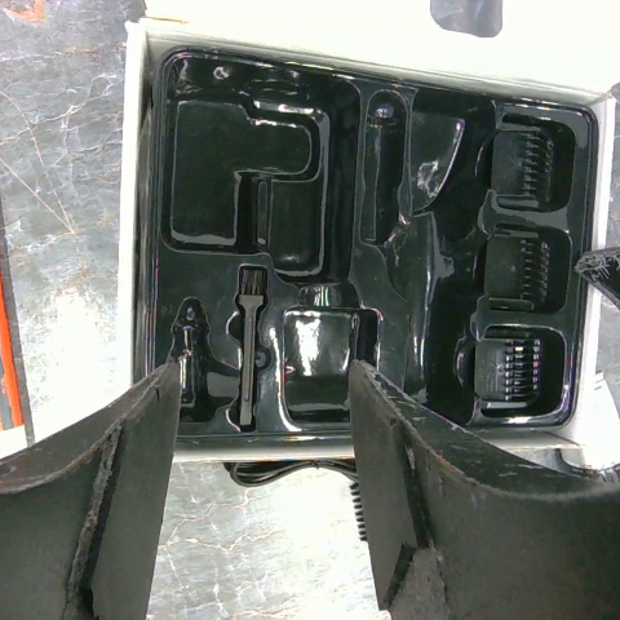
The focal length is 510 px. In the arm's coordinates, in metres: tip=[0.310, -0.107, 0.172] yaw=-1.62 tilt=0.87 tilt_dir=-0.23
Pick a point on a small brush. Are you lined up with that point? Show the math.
Small brush: at (252, 278)
Going straight down, the gripper lands at: (220, 343)
Offset right in the image ≈ 0.016 m
Offset up in the image ≈ 0.033 m
Image right, in the arm's axes = (cos(yaw), sin(yaw)) = (cos(-1.62), sin(-1.62)) = (-0.049, -0.999)
Image up, in the arm's axes = (-sin(yaw), cos(yaw)) = (0.999, -0.049)
Move = offset right × image right + offset up × image up = 0.016 × (-0.049, -0.999) + 0.033 × (0.999, -0.049) = (0.032, -0.018) m
Target = tip + move = (0.310, -0.107) + (0.032, -0.018) = (0.342, -0.125) m
Length of the move = √(0.032² + (-0.018)²) = 0.037 m
Lined up (within 0.02 m)? 0.037 ≥ 0.02, so no
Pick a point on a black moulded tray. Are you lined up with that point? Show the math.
Black moulded tray: at (412, 216)
Going straight down, the gripper lands at: (220, 343)
Offset right in the image ≈ 0.106 m
Offset up in the image ≈ 0.067 m
Image right, in the arm's axes = (cos(yaw), sin(yaw)) = (cos(-1.62), sin(-1.62)) = (-0.049, -0.999)
Image up, in the arm's axes = (-sin(yaw), cos(yaw)) = (0.999, -0.049)
Move = offset right × image right + offset up × image up = 0.106 × (-0.049, -0.999) + 0.067 × (0.999, -0.049) = (0.062, -0.109) m
Target = tip + move = (0.310, -0.107) + (0.062, -0.109) = (0.372, -0.216) m
Length of the move = √(0.062² + (-0.109)²) = 0.125 m
Lined up (within 0.02 m)? 0.125 ≥ 0.02, so no
